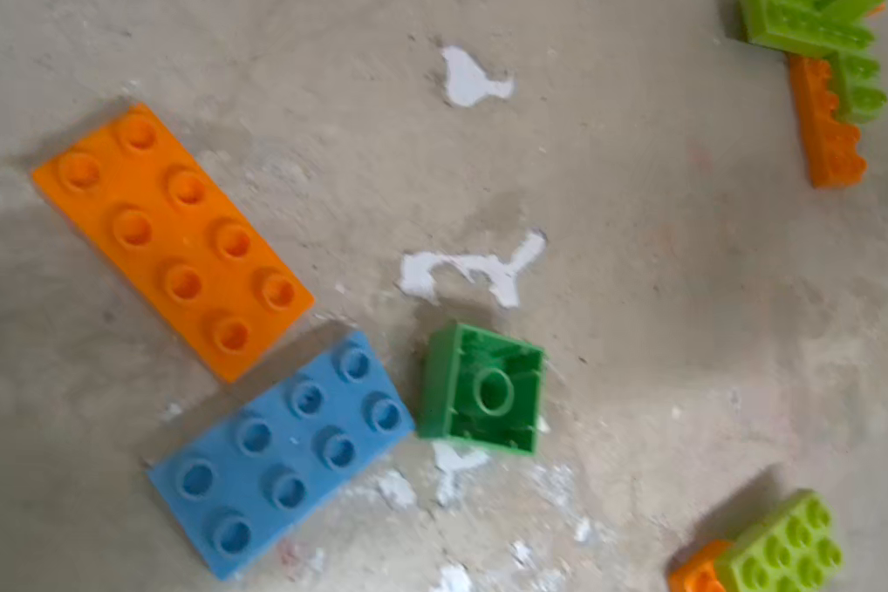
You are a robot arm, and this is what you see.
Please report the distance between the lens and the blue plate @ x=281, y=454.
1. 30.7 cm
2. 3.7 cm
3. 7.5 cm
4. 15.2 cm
4
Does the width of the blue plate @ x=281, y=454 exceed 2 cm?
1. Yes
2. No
1
